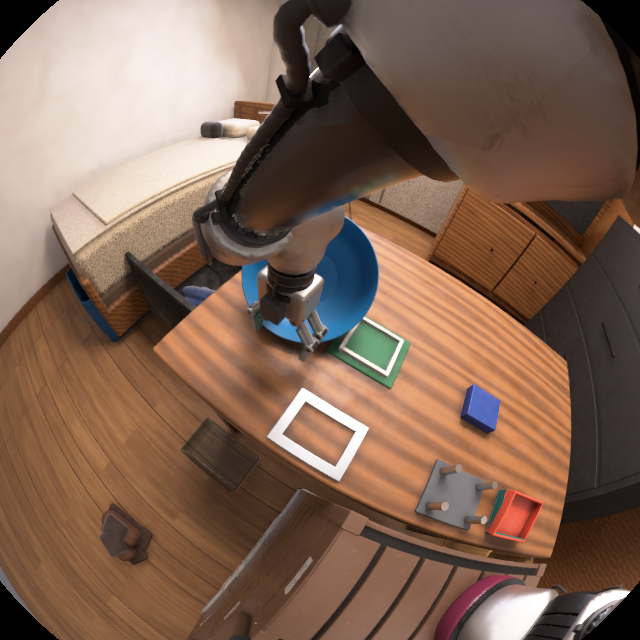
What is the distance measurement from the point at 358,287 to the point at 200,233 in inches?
14.40

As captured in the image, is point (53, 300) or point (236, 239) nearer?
point (236, 239)

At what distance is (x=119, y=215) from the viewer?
0.843m

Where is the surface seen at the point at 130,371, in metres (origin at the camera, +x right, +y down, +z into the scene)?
(-1.054, 0.286, 1.085)

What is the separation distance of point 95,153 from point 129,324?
58.51 inches

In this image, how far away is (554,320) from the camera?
4.075 ft

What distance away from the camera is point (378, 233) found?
223.0cm

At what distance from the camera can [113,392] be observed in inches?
38.96

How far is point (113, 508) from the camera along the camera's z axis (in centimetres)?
62.8

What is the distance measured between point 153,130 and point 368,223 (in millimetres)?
2271

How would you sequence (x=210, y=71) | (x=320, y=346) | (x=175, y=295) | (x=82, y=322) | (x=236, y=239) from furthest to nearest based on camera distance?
(x=210, y=71) > (x=82, y=322) > (x=175, y=295) > (x=320, y=346) > (x=236, y=239)

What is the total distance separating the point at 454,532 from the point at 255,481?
890 mm

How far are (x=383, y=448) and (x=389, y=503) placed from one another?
0.102m

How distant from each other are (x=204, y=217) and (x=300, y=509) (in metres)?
0.725

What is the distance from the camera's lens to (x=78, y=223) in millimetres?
797

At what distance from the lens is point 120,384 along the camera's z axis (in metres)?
1.027

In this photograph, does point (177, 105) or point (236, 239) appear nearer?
point (236, 239)

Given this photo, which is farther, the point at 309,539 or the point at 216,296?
the point at 216,296

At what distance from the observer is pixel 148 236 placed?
103.1 centimetres

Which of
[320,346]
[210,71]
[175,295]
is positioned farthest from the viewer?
[210,71]

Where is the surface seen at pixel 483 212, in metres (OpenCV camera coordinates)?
(1.235, -0.812, 1.477)

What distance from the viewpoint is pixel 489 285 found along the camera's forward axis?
5.975ft

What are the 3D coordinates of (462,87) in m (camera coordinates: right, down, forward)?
(0.020, -0.033, 0.020)
